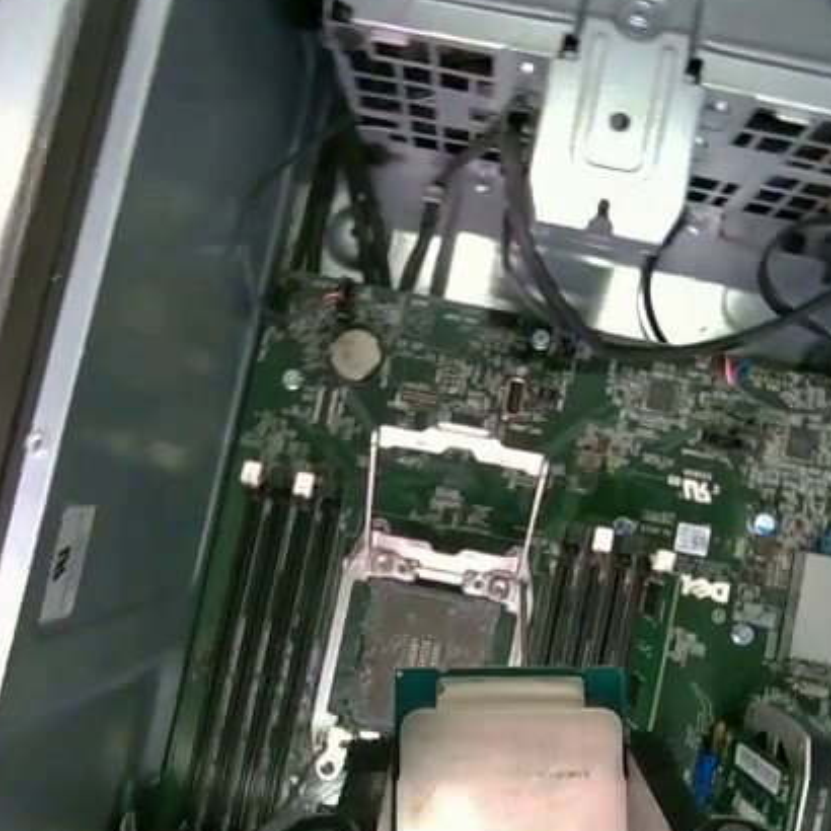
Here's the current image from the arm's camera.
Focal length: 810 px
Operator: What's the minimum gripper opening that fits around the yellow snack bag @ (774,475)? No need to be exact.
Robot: not in the image
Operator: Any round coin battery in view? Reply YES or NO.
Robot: YES
